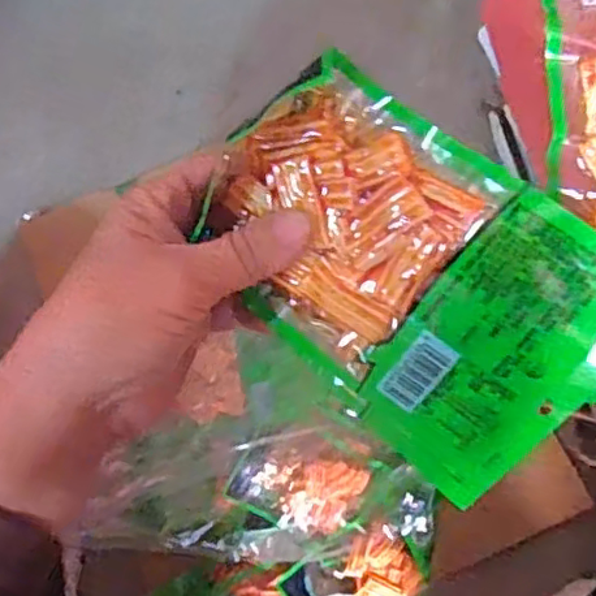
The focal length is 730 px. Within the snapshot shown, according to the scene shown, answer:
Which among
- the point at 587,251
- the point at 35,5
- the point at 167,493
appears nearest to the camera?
the point at 587,251

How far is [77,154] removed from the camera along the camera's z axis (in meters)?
0.90

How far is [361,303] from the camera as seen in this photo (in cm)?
27.4

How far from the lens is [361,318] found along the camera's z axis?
27.7 centimetres

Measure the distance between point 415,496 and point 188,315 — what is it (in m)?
0.37

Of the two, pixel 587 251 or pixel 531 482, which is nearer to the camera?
pixel 587 251

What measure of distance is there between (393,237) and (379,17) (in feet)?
2.22

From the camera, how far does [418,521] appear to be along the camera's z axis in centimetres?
58.5

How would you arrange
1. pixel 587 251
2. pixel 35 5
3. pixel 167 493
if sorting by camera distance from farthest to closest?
pixel 35 5
pixel 167 493
pixel 587 251

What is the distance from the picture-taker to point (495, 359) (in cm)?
26.5

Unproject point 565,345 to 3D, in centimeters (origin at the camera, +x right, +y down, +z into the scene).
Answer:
(9.1, 1.5, 25.9)

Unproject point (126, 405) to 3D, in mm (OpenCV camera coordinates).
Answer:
(-61, 38, 260)

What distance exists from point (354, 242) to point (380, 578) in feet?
1.66

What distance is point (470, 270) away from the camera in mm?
257

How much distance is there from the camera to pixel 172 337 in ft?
0.84

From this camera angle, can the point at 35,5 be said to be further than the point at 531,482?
Yes

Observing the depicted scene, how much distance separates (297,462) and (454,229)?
468 millimetres

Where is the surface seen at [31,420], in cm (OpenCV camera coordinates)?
(-9.0, 4.1, 24.4)

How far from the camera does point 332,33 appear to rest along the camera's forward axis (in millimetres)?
858

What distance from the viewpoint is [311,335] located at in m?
0.29

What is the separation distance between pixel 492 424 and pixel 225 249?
0.12 meters

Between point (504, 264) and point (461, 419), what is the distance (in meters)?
0.06

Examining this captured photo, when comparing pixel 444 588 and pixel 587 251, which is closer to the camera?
pixel 587 251
